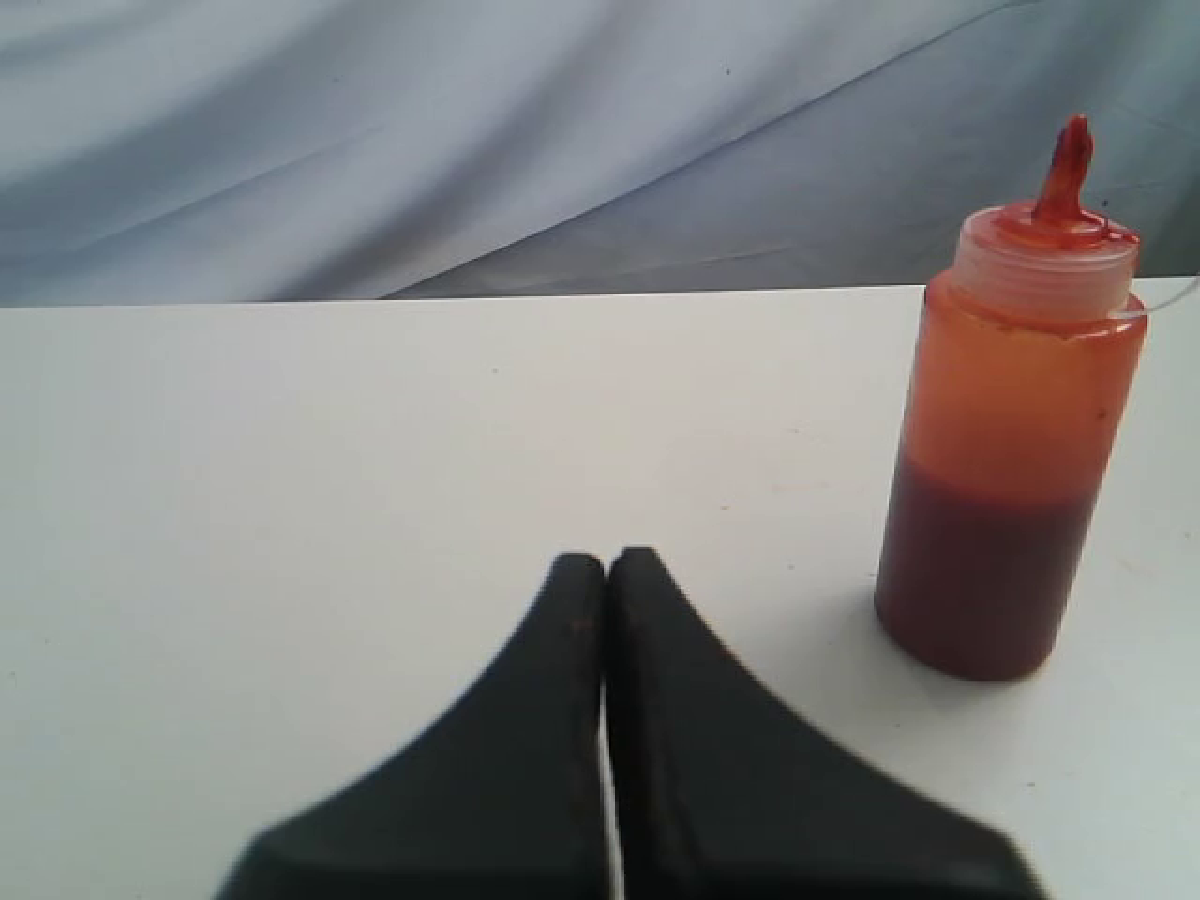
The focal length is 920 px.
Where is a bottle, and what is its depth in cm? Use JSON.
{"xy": [1032, 338], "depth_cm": 29.3}
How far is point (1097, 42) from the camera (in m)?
1.088
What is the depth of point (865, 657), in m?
0.375
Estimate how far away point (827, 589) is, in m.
0.411
